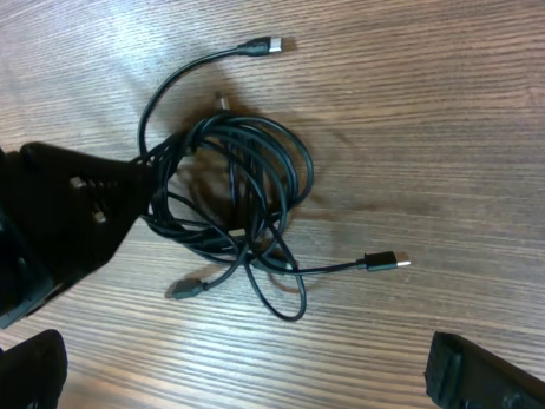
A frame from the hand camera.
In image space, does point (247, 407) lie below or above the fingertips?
Below.
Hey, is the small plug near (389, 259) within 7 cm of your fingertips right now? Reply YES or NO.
NO.
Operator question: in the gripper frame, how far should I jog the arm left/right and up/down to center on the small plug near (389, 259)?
Right: 8.4 cm and down: 5.4 cm.
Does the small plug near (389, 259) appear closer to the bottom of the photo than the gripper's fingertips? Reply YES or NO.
NO.
